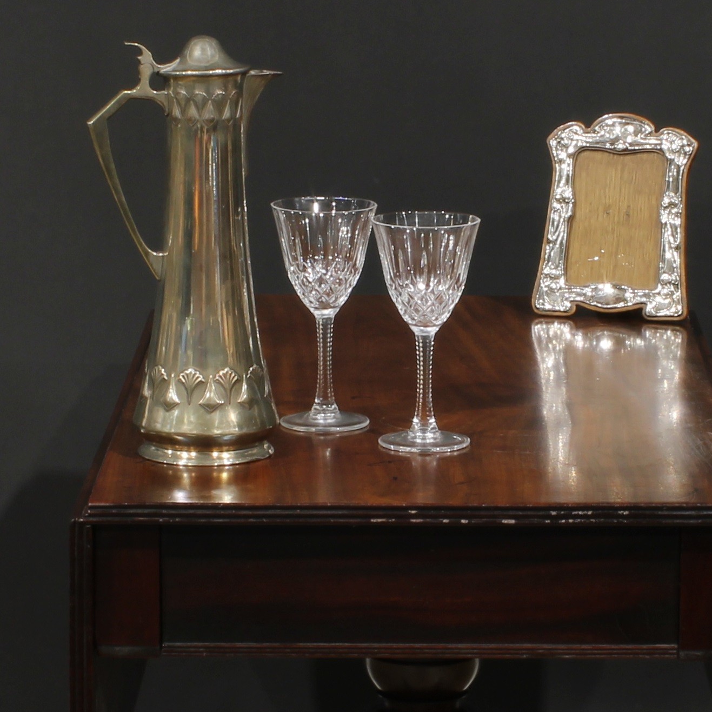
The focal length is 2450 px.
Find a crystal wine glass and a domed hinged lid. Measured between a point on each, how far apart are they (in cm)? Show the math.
Crystal wine glass: at (424, 303), depth ≈ 187.4 cm
Domed hinged lid: at (204, 60), depth ≈ 181.2 cm
Offset in the image plane ≈ 23.6 cm
Depth offset = 187.4 - 181.2 = 6.2 cm
Total distance = √(offset in the image plane² + depth offset²) = √(23.6² + 6.2²) = 24.4 cm
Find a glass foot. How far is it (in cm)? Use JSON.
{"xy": [325, 423], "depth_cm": 190.2}
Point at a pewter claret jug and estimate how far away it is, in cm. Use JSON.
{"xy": [199, 266], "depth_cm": 184.7}
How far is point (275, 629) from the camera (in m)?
1.792
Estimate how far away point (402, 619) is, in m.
1.792
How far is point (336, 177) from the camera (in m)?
2.441
